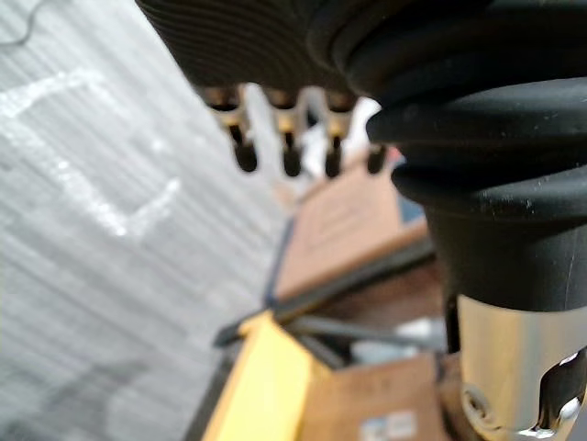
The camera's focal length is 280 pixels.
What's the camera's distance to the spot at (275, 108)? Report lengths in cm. 11.6 centimeters
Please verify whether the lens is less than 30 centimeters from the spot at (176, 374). no
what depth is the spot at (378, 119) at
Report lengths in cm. 6.5 centimeters
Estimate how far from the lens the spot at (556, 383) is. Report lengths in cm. 9.2 centimeters
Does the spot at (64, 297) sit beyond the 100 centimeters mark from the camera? no
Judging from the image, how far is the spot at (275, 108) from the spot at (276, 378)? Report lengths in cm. 53.2 centimeters
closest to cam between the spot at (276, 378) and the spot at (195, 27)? the spot at (195, 27)
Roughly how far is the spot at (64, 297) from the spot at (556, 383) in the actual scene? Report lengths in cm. 68.5 centimeters
